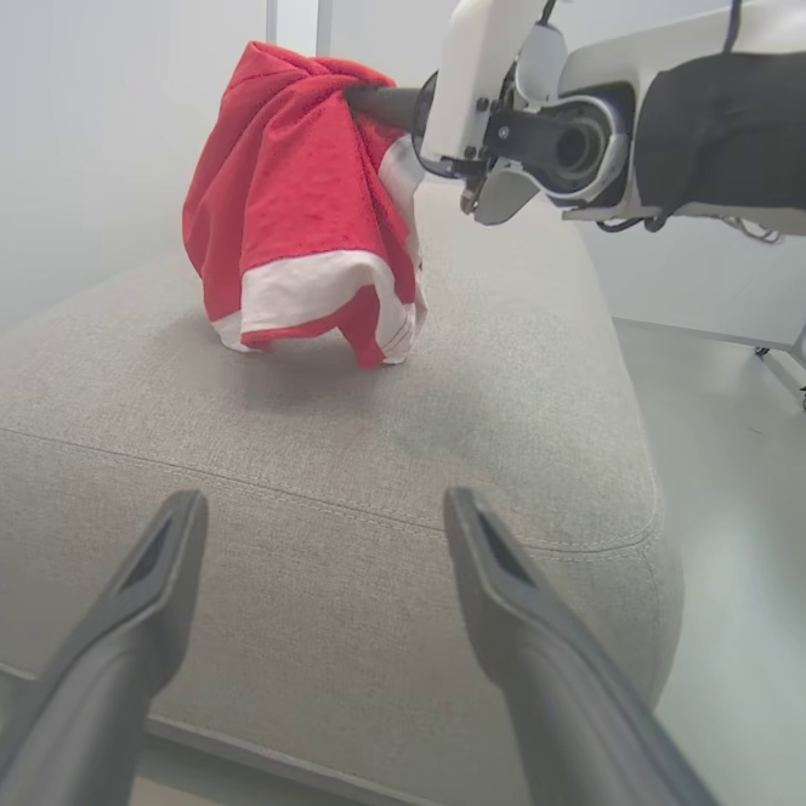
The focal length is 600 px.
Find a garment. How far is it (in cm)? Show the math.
Pixel: (300, 220)
Edges: (294, 336), (332, 58)
Span in the image = √((332 - 294)² + (336 - 58)²) = 281 px
True span ≈ 16.0 cm
Depth = focal length · true span / span in the image = 600 · 16.0 / 281 = 34.2 cm
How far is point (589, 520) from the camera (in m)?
0.342
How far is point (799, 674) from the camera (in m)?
0.702
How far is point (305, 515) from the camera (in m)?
0.348
